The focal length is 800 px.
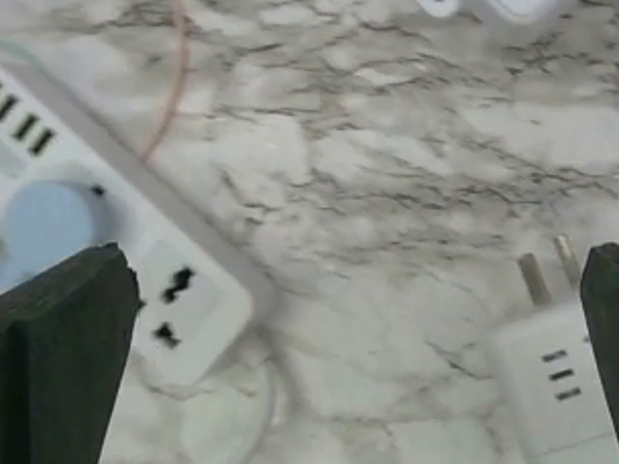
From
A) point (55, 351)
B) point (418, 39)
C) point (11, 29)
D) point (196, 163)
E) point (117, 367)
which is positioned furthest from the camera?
point (11, 29)

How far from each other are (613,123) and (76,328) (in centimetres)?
23.7

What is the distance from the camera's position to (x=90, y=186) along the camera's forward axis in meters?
0.33

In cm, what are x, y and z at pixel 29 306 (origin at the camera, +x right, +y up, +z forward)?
(-3.9, -1.0, 11.8)

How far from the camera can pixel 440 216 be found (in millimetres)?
321

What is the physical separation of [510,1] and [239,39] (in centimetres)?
14.1

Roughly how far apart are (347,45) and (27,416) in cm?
24.7

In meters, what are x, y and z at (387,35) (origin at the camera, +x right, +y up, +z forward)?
(0.033, 0.082, 0.326)

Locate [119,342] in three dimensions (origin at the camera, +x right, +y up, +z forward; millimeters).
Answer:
(-34, -20, 150)

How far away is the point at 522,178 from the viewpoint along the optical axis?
0.31 m

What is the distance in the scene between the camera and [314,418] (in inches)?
13.33

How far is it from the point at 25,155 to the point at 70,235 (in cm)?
4.8

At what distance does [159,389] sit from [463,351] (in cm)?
13.2

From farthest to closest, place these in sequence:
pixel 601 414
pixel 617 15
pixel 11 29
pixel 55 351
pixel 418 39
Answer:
pixel 11 29
pixel 418 39
pixel 617 15
pixel 601 414
pixel 55 351

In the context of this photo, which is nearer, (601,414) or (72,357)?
(72,357)

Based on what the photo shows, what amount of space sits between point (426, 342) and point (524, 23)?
0.14m

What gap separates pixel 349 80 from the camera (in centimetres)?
33.1

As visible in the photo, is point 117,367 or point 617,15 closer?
point 117,367

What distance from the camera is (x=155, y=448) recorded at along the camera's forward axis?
0.36 meters

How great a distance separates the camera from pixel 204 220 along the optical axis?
345mm

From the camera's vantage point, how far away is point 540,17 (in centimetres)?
24.0

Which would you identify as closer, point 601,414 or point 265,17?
point 601,414

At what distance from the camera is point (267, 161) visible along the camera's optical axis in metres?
0.34
